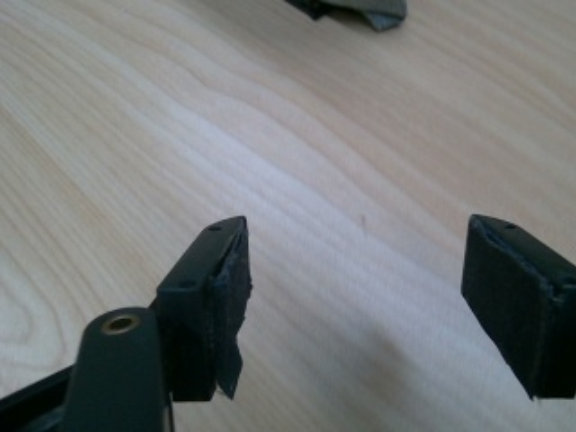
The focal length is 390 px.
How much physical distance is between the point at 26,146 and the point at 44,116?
1.6 cm

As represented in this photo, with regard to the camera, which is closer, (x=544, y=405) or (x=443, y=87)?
(x=544, y=405)

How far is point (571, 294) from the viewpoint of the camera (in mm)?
61

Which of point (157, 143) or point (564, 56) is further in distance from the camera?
point (564, 56)

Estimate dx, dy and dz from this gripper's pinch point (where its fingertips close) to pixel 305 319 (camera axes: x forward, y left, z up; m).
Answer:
(0.018, 0.013, -0.028)

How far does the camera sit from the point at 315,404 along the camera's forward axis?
0.116 meters

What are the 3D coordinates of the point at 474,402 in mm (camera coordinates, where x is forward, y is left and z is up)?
(116, -58, -58)

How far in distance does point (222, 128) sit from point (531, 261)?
0.132 m

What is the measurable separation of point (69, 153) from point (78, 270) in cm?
5.1

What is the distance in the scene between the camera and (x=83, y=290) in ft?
0.437

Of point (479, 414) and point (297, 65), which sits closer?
point (479, 414)

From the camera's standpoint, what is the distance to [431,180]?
15.8cm

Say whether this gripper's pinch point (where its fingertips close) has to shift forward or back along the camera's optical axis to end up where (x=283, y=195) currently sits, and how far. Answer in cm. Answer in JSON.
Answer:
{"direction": "forward", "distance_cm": 4.2}

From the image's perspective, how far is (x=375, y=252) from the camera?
141 mm

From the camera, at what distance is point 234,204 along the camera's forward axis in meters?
0.151

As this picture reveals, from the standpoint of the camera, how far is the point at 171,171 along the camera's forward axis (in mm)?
157

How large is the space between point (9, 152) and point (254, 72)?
10.5 cm

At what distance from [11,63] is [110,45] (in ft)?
0.137

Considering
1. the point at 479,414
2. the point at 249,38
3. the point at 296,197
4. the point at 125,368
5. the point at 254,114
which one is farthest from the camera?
the point at 249,38

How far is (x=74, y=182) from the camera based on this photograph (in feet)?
0.506

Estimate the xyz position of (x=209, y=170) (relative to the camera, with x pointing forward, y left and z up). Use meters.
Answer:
(0.158, 0.030, 0.018)

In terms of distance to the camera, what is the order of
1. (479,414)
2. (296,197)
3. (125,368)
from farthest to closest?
(296,197)
(479,414)
(125,368)

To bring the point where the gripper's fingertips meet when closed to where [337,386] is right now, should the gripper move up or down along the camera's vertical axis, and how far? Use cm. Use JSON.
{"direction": "down", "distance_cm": 4.6}

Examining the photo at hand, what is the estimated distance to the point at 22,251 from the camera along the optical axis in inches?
5.51

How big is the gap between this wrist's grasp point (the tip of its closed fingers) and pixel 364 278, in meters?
0.031

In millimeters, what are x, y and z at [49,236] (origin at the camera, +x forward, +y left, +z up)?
(143, 82, -7)

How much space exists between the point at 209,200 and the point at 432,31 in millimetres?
158
